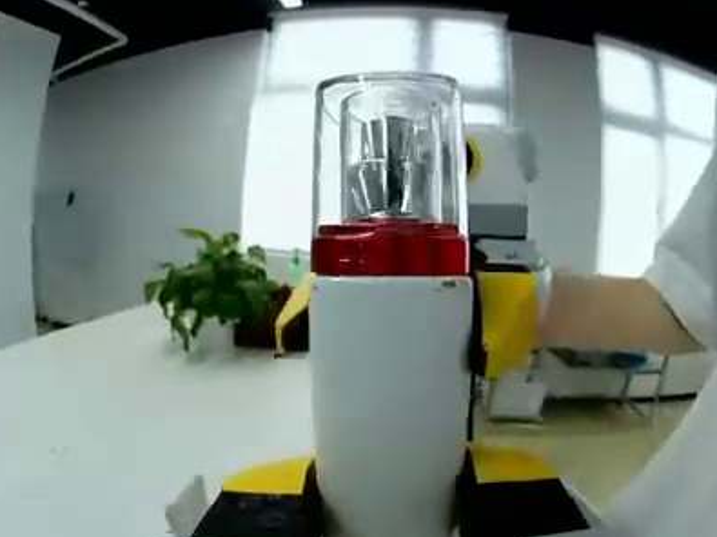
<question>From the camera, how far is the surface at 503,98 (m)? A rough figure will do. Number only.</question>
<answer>2.26</answer>
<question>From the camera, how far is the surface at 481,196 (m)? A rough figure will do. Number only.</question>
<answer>0.19</answer>
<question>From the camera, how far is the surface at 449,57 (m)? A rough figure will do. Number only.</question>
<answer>2.28</answer>
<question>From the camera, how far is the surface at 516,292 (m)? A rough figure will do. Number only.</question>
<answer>0.10</answer>
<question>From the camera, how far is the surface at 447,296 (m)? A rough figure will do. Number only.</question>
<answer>0.08</answer>
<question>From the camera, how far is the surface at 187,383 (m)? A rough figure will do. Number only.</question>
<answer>0.82</answer>
